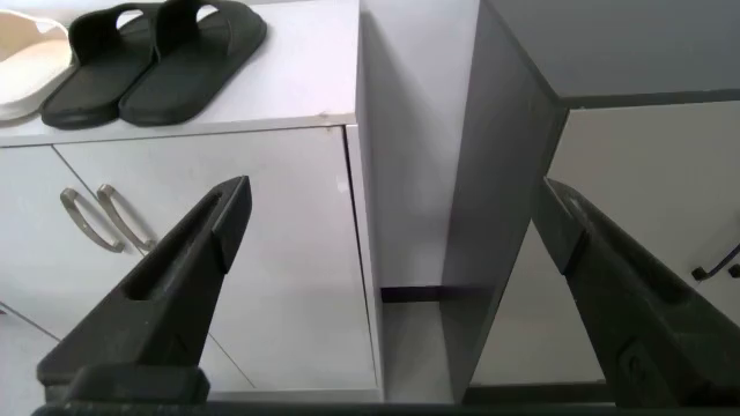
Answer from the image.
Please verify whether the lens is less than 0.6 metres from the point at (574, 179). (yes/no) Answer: Yes
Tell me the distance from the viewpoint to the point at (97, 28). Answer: The point at (97, 28) sits about 38.0 centimetres away.
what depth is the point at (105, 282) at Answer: Around 43.4 centimetres.
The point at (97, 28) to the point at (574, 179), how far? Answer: Best guess: 49.5 centimetres.
